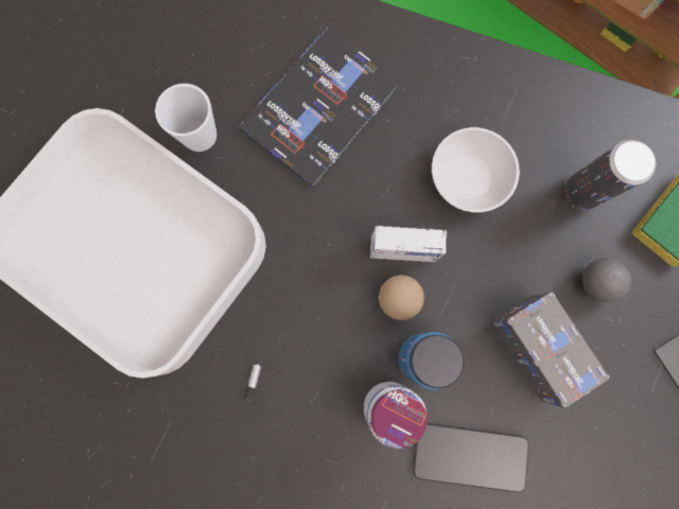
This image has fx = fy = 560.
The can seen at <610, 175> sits 644 mm from the camera.
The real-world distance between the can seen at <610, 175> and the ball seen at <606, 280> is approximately 134 mm.
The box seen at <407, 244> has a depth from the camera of 678 mm.
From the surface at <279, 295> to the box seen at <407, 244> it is 185 mm.
